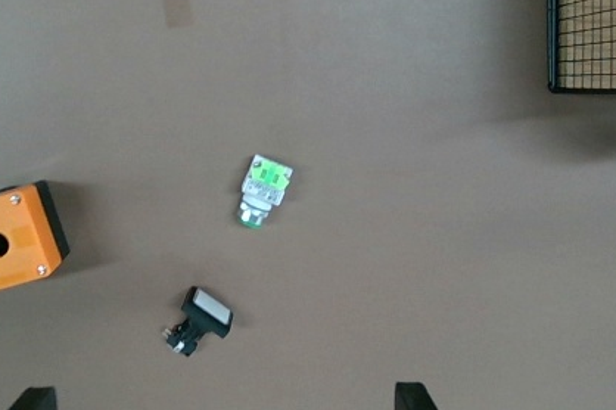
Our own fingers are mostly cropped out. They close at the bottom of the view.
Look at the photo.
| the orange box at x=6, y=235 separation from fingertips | 37.8 cm |
